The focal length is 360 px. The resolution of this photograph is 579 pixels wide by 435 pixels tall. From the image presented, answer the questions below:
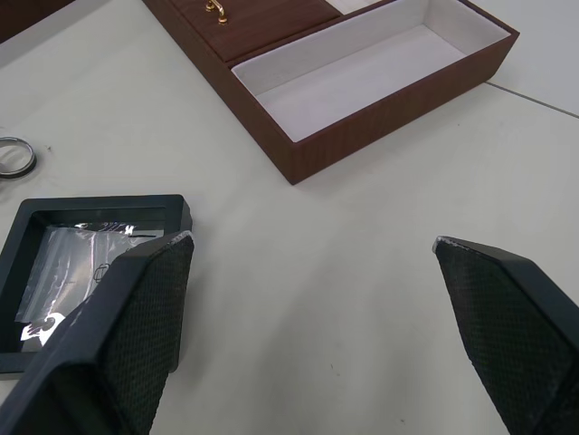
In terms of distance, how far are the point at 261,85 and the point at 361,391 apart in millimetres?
159

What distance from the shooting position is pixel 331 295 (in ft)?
0.468

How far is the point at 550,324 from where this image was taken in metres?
0.061

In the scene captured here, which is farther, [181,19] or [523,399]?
[181,19]

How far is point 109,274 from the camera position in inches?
2.73

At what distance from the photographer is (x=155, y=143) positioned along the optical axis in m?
0.185

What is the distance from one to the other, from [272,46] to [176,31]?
71mm

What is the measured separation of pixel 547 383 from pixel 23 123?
244mm

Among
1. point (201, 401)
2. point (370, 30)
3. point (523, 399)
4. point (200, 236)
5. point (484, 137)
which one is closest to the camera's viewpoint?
point (523, 399)

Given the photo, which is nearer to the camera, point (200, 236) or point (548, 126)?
point (200, 236)

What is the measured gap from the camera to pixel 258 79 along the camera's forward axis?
0.634 ft

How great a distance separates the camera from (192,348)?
132 millimetres

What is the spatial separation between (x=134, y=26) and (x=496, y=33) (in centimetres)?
22.8

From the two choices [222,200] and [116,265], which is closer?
[116,265]

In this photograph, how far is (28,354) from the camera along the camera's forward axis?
0.124 meters

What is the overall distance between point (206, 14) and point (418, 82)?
0.124 meters

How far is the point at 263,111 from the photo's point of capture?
0.165 m

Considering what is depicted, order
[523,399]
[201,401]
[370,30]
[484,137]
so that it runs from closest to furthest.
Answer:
[523,399] < [201,401] < [484,137] < [370,30]

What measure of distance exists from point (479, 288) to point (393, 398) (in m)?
0.062

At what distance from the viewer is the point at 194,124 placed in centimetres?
19.2

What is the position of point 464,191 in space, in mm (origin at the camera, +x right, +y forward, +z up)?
(85, 170, 12)

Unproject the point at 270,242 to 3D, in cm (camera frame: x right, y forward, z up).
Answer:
(-0.8, 15.5, -1.1)

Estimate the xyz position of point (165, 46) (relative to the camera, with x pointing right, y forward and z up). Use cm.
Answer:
(-8.0, 22.9, 11.0)
